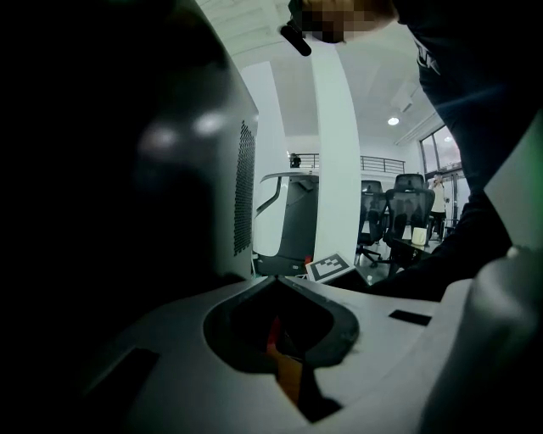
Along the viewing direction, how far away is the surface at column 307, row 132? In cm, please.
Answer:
551.8
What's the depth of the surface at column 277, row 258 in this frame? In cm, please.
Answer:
117.5
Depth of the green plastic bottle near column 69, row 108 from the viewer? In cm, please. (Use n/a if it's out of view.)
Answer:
n/a
